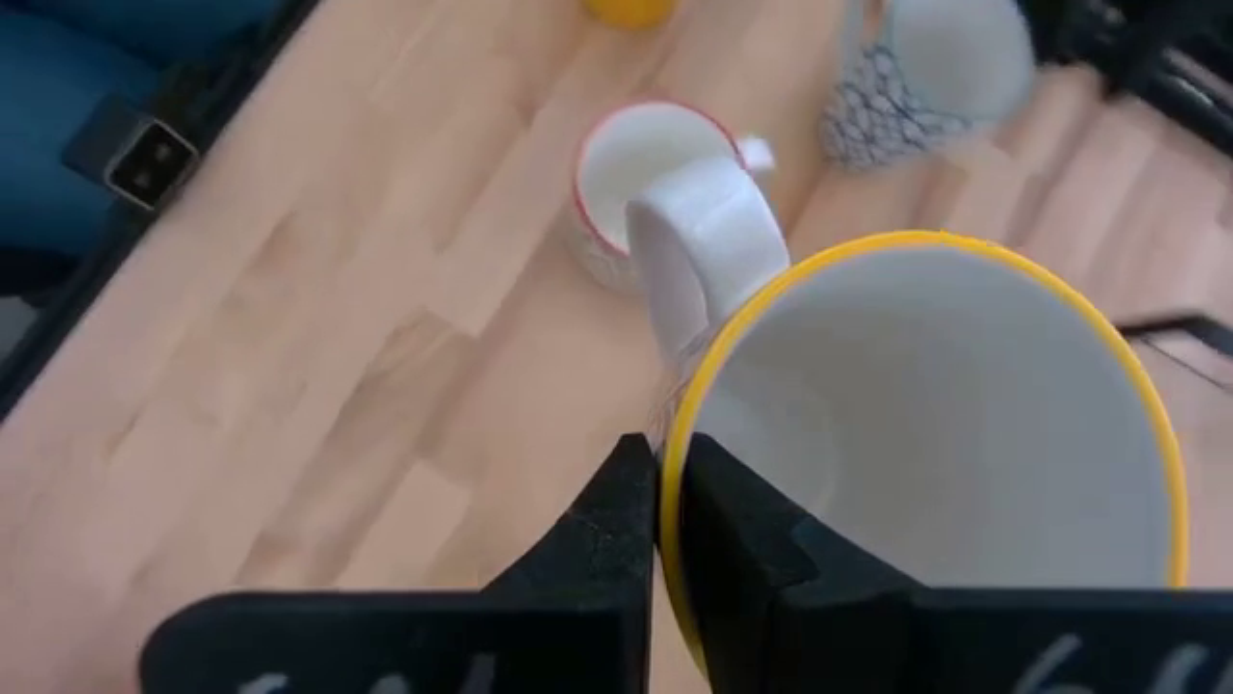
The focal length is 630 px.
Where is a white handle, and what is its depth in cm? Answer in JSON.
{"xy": [708, 251], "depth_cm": 11.2}
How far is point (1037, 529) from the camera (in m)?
0.121
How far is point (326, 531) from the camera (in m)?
0.358
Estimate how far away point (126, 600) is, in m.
0.338
